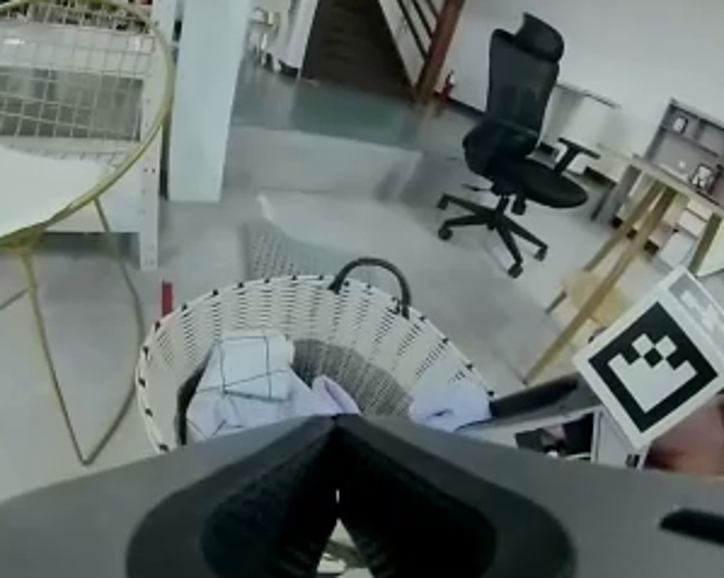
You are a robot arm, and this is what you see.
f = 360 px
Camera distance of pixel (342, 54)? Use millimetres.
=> 3340 mm
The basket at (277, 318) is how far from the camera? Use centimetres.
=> 55.8 cm
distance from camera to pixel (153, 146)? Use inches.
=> 29.8 in
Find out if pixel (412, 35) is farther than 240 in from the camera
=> No
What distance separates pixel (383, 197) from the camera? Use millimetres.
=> 1957 mm
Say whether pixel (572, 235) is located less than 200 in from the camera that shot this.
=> Yes
